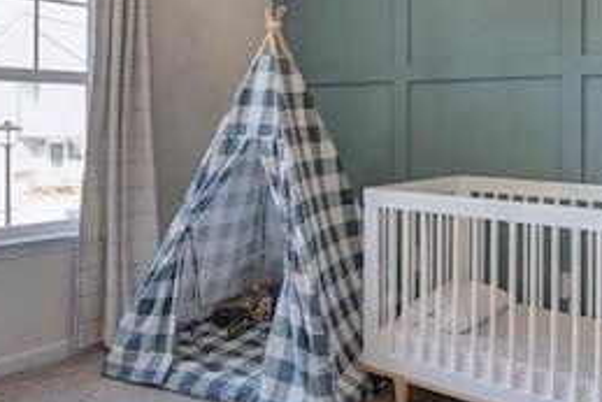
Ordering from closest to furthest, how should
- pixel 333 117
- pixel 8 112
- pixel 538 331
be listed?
pixel 538 331
pixel 8 112
pixel 333 117

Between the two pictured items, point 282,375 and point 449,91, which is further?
point 449,91

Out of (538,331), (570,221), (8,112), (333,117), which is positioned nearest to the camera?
(570,221)

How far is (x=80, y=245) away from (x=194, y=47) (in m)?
1.11

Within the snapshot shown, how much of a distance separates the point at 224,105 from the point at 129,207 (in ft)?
2.71

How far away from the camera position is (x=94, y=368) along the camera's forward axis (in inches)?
117

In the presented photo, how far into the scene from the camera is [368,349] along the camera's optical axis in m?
2.56

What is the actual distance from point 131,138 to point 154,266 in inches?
24.3

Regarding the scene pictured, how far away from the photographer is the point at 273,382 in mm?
2497

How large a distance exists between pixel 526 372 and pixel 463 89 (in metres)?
1.34

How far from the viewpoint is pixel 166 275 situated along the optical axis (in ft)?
9.16

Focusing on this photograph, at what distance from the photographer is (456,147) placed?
309cm

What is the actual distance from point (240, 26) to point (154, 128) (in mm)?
755

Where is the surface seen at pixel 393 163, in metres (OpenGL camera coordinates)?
(0.46, 0.19, -3.35)

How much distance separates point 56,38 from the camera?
3.03 meters

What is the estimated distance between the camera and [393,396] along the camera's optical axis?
8.54 ft

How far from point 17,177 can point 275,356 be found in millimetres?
1364

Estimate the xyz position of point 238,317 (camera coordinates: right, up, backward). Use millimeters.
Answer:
(-275, -510, -3238)

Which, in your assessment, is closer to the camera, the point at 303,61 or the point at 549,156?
the point at 549,156

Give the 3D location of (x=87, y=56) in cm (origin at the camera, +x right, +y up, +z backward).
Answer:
(-94, 65, -307)

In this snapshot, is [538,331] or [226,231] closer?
[538,331]

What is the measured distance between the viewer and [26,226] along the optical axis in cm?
302

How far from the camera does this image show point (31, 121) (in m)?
3.01
